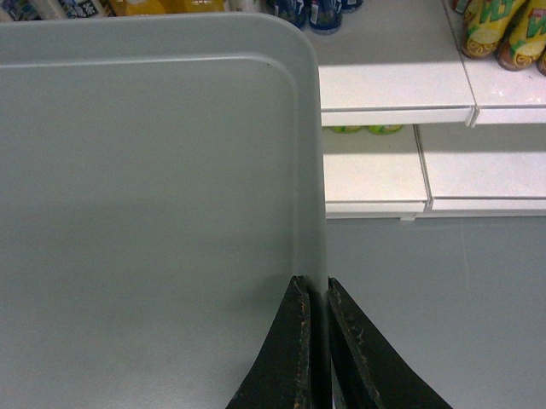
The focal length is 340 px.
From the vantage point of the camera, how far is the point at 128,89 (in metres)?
0.15

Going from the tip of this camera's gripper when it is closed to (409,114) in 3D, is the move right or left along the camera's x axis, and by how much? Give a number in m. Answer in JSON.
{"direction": "right", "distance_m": 0.229}

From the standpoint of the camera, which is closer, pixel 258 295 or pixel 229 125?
pixel 258 295

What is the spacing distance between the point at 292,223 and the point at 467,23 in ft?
2.48

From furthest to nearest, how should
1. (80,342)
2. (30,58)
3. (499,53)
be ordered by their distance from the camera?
(499,53) > (30,58) > (80,342)

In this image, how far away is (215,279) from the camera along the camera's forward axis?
10.8 centimetres

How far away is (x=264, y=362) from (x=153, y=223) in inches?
2.81

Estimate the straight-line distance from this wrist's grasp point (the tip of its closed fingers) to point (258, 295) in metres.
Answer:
0.02

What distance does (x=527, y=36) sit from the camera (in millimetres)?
581

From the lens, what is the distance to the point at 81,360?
3.95 inches

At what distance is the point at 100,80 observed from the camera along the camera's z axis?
0.509ft

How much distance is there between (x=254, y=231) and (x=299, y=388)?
6.3 centimetres

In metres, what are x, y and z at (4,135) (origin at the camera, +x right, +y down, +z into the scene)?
(-0.115, -0.032, 0.143)

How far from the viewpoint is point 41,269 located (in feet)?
0.38

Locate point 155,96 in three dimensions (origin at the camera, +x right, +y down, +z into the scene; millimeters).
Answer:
(-53, -49, 147)

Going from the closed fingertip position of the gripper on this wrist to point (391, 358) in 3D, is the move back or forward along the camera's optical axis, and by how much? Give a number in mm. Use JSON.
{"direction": "back", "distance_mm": 33}

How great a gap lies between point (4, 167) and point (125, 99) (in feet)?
0.18

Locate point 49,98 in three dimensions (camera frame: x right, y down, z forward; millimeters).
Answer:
(-104, -51, 154)

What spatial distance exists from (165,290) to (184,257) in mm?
12

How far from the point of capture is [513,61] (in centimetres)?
62.4

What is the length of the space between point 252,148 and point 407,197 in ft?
2.53

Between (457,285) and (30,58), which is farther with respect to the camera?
(457,285)

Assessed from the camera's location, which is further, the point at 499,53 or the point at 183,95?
the point at 499,53

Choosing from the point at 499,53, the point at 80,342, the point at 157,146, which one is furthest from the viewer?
the point at 499,53

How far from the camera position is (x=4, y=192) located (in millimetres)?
127

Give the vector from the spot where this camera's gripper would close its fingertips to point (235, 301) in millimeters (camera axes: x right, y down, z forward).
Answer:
(-22, 5, 3)

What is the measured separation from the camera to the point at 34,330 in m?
0.11
